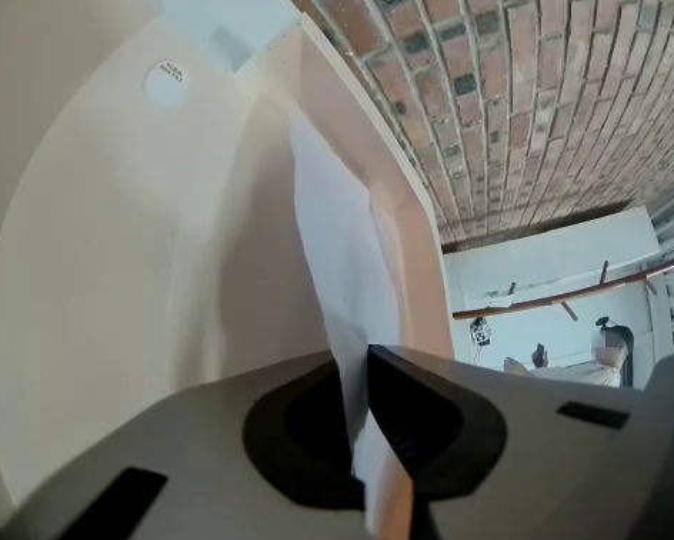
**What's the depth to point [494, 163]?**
Somewhere near 17.8 in.

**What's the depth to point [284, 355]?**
Somewhere near 4.3 in.

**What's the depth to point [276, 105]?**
Somewhere near 4.3 in.

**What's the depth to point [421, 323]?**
Somewhere near 6.9 in.

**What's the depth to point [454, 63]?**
Somewhere near 8.7 in.

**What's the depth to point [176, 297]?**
Somewhere near 2.8 in.

